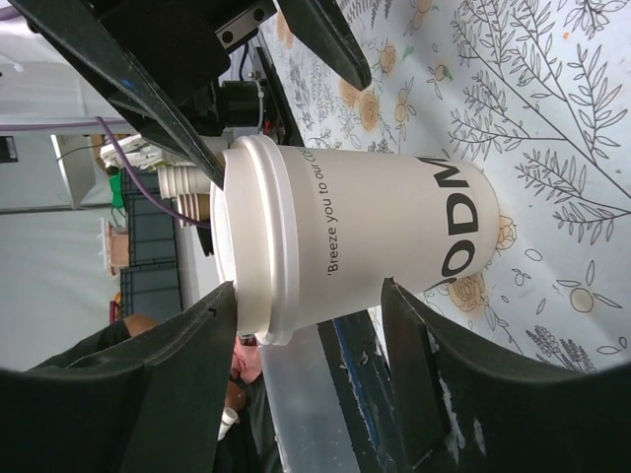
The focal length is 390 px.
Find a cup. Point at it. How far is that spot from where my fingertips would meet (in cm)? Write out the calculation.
Where the fingertips would meet: at (312, 290), depth ≈ 14.9 cm
Cup: at (312, 224), depth ≈ 13.5 cm
Forward = object depth - fingertip depth = 13.5 - 14.9 = -1.4 cm
Right of the fingertips ≈ 0.0 cm
Down from the fingertips ≈ -2.5 cm
Distance = √(forward² + right² + down²) = √((-1.4)² + 0.0² + (-2.5)²) = 2.9 cm
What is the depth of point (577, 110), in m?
0.14
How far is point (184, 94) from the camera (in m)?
0.20
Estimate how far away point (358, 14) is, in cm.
28.3
